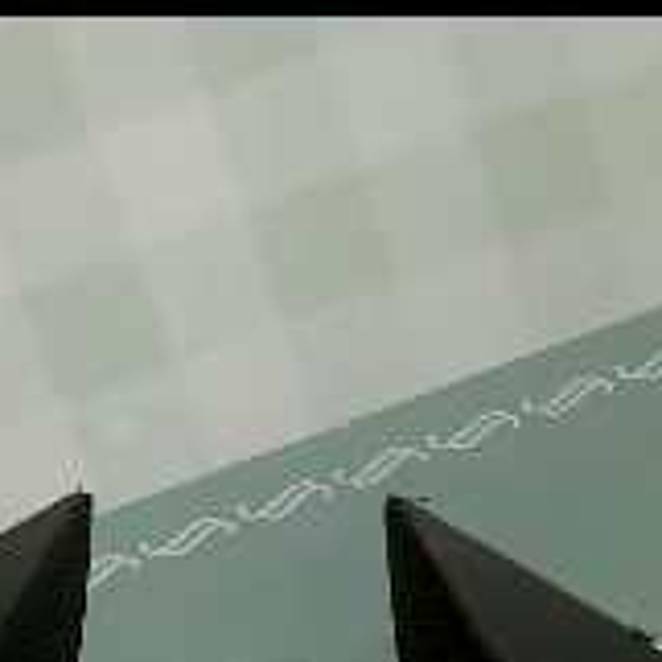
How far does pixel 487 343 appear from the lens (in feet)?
1.13

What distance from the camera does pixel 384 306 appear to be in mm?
336

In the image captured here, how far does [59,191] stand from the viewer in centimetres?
31.2

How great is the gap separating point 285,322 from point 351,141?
63 mm

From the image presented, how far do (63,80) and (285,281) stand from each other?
95mm

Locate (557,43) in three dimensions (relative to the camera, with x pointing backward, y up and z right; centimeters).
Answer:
(-33.7, 9.5, 7.4)

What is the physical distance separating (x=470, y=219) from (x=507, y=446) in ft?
0.26

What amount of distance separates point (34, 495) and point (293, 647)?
10.5 centimetres

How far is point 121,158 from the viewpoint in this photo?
0.32m

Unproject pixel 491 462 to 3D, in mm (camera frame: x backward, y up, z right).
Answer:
(-348, -46, 56)

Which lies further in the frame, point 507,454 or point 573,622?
point 507,454

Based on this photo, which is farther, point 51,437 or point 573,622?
point 51,437

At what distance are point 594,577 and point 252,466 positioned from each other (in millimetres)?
131

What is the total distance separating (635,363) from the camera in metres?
0.35

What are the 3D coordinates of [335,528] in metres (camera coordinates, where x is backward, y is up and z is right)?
(-0.340, -0.068, 0.001)

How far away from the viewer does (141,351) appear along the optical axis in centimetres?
32.2

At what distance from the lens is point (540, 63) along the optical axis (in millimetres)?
337

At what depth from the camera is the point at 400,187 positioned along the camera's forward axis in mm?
332

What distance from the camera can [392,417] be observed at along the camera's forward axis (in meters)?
0.34

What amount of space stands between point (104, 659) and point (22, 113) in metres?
0.18

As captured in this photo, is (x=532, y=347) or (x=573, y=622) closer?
(x=573, y=622)
